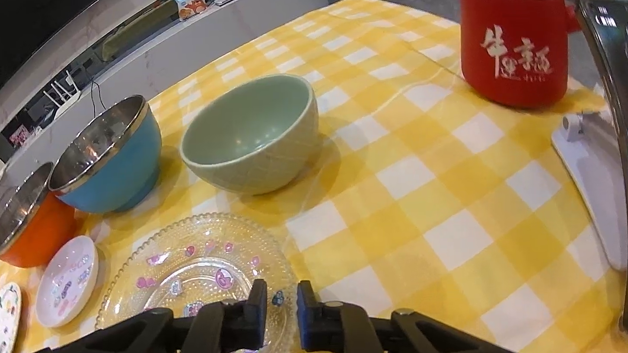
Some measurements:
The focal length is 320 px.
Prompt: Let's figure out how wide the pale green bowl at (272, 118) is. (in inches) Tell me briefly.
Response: I'd say 3.2 in.

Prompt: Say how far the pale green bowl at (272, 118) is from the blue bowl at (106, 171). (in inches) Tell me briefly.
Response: Best guess: 5.4 in.

